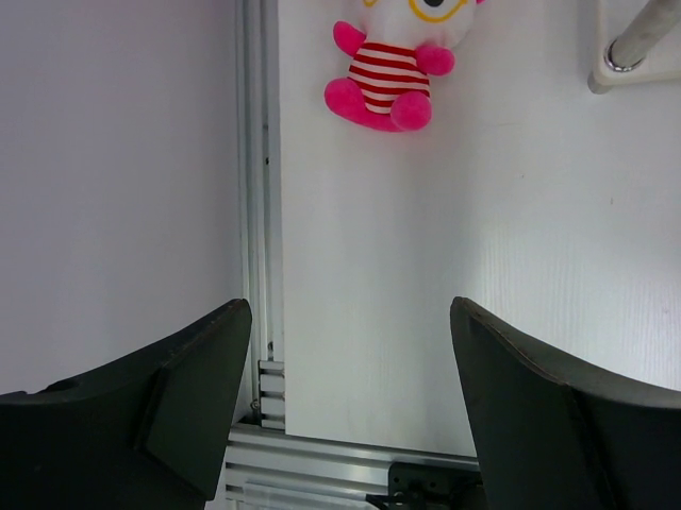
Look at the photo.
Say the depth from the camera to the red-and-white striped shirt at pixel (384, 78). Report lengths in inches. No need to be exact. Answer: 15 inches.
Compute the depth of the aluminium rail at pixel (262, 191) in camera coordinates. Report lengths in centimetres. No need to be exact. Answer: 52 centimetres.
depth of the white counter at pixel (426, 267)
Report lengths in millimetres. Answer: 453 millimetres.
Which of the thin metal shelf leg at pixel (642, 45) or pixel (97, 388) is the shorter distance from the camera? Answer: Pixel (97, 388).
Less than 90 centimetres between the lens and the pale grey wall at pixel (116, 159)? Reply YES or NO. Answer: YES.
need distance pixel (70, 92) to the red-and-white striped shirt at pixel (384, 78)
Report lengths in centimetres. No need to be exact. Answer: 26 centimetres.
